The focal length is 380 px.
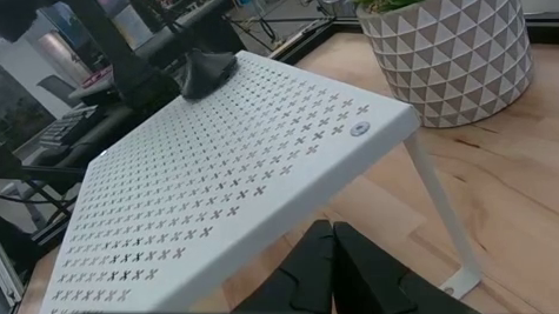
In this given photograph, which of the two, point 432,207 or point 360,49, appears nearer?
point 432,207

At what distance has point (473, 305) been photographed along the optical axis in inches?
8.88

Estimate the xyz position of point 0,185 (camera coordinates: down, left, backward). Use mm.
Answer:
(53, 520, -729)

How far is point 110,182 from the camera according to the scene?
0.332 metres

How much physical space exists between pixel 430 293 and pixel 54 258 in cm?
77.5

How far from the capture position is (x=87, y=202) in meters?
0.321

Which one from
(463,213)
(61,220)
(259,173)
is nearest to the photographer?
(259,173)

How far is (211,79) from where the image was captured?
1.250 ft

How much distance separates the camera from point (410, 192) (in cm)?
32.8

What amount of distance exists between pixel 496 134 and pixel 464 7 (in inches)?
4.38

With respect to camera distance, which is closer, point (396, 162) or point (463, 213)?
point (463, 213)

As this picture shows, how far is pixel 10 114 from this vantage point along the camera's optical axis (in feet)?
13.321

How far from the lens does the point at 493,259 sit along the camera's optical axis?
0.788 feet

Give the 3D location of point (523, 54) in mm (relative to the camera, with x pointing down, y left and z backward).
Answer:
(-90, -215, -329)

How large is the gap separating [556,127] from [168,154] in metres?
0.308

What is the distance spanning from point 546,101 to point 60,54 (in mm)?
4798

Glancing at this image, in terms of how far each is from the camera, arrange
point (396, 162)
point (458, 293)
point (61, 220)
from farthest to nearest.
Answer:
point (61, 220) > point (396, 162) > point (458, 293)

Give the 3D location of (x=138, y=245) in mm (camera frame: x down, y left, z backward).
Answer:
(49, 78, -212)

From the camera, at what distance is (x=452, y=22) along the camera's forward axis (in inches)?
11.74

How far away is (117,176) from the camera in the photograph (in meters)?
0.332

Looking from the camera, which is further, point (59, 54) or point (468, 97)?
point (59, 54)

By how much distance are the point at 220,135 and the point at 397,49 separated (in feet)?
0.571

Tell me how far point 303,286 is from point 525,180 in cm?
27.3
